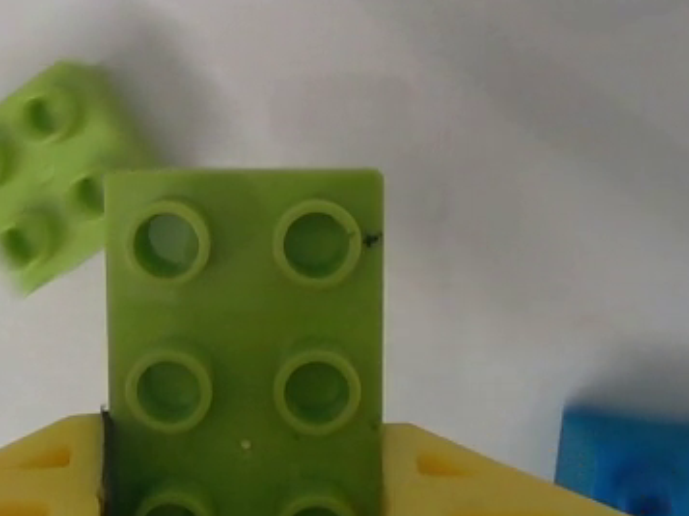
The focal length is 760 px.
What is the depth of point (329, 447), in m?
0.08
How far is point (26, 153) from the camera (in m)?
0.13
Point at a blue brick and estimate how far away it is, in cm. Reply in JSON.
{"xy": [674, 489], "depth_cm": 12.2}
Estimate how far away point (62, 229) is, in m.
0.13
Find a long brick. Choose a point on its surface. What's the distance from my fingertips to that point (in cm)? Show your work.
Where the fingertips would meet: at (246, 461), depth ≈ 9.4 cm
Long brick: at (244, 327), depth ≈ 8.1 cm
Forward = object depth − fingertip depth = 8.1 − 9.4 = -1.3 cm
Right of the fingertips ≈ 0.0 cm
Down from the fingertips ≈ -1.9 cm
Total distance = √(forward² + right² + down²) = √((-1.3)² + 0.0² + (-1.9)²) = 2.3 cm
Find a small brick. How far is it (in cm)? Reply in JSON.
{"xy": [31, 176], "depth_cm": 13.3}
